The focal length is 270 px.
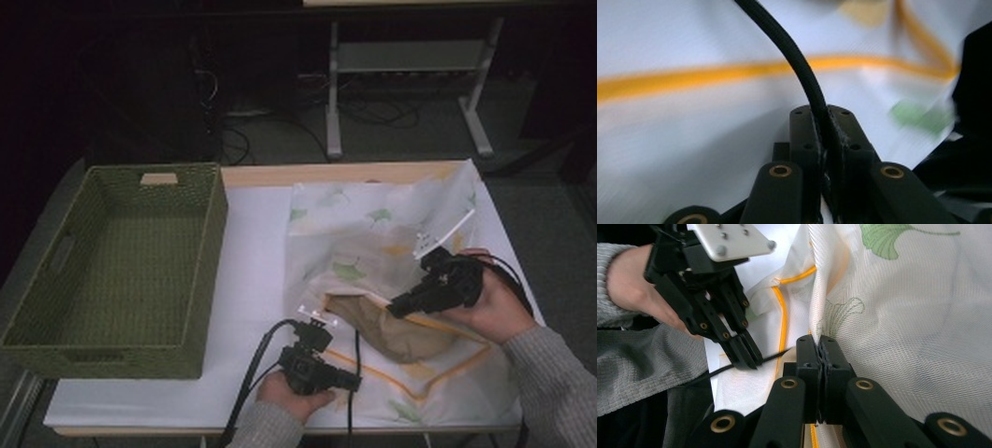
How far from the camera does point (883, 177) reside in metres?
0.067

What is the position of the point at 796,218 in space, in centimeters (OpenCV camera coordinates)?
(0.0, 2.3, 5.8)

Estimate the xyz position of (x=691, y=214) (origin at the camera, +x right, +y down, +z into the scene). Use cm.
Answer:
(-2.2, 2.2, 5.7)

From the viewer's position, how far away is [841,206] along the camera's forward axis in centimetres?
7.9

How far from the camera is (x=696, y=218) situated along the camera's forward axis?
5.6 centimetres

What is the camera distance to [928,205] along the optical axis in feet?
0.186

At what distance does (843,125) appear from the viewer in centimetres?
9.0

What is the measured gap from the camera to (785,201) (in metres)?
0.062

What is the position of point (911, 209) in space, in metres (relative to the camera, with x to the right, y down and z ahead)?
(0.024, 0.020, 0.055)

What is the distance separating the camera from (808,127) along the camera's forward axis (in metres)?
0.090

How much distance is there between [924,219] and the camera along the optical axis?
0.172 feet

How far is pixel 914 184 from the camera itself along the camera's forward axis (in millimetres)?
64
